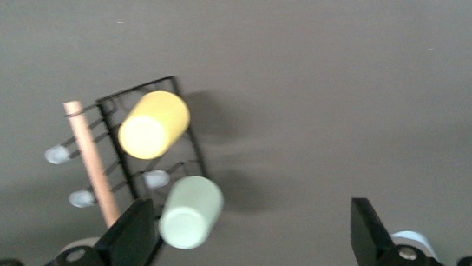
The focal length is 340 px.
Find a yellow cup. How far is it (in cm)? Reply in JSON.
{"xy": [158, 120], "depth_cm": 40.9}
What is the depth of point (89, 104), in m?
0.559
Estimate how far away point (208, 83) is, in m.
0.551
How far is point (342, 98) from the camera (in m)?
0.553
